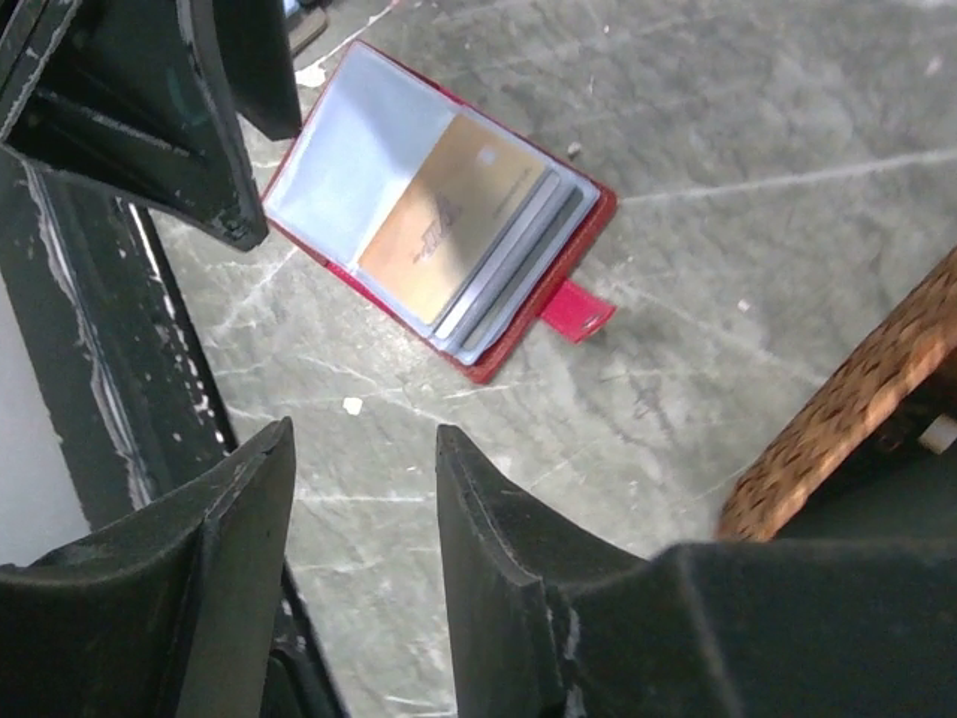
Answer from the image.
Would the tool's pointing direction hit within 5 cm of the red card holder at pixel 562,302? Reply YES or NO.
NO.

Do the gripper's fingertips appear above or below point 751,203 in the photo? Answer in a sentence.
The gripper's fingertips appear below point 751,203 in the photo.

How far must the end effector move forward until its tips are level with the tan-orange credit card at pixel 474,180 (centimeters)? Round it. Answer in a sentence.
The approach depth from the fingertips to the tan-orange credit card at pixel 474,180 is about 17 cm.

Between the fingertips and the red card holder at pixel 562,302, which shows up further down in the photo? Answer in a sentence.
The fingertips are further down in the photo.

